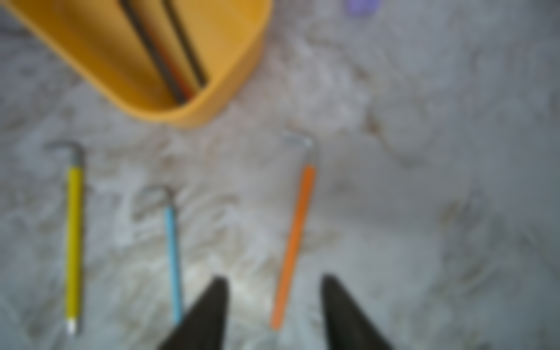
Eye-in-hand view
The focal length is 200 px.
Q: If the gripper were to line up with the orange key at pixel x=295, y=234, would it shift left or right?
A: right
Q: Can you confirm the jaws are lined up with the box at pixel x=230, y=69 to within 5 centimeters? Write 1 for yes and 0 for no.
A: 0
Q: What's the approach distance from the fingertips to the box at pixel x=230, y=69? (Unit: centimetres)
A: about 11.1 centimeters
